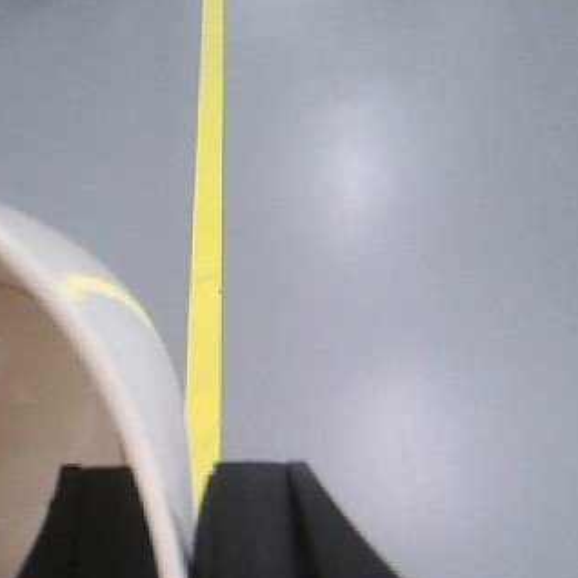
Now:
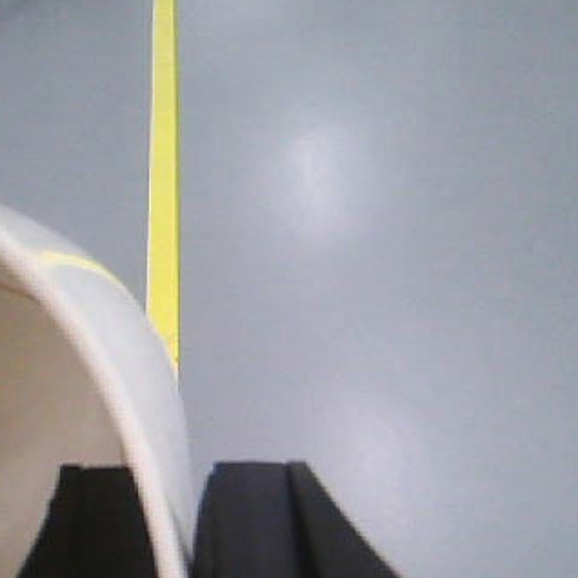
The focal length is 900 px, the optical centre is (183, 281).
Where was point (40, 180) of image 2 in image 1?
[92, 135]
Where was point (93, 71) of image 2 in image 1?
[144, 40]
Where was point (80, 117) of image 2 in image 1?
[131, 80]
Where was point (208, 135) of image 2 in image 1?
[250, 99]
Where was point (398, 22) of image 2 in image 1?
[439, 3]
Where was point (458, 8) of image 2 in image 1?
out of view
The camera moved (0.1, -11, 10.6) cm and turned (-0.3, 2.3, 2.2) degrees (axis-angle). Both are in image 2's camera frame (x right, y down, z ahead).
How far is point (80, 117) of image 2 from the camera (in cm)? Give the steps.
Match in image 1: (131, 80)
Lens distortion: small
Corrected for the turn = (131, 80) rotated by (0.3, -2.3, -2.2) degrees = (87, 77)
Disparity in y = 77 - 117 = -40 px
Pixels from centre = 77 - 281 = -204 px
Depth = (focal length · move down - pixels from centre · move ahead) / disparity = (900 · (-11) - (-204) · 10.6) / (-40) = (-9900 - (-2162.4)) / (-40) = -7737.6 / (-40) = 193.4 cm
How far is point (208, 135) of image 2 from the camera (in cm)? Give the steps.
Match in image 1: (250, 99)
Lens distortion: small
Corrected for the turn = (250, 99) rotated by (0.3, -2.3, -2.2) degrees = (207, 93)
Disparity in y = 93 - 135 = -42 px
Pixels from centre = 93 - 281 = -188 px
Depth = (focal length · move down - pixels from centre · move ahead) / disparity = (900 · (-11) - (-188) · 10.6) / (-42) = (-9900 - (-1992.8)) / (-42) = -7907.2 / (-42) = 188.3 cm
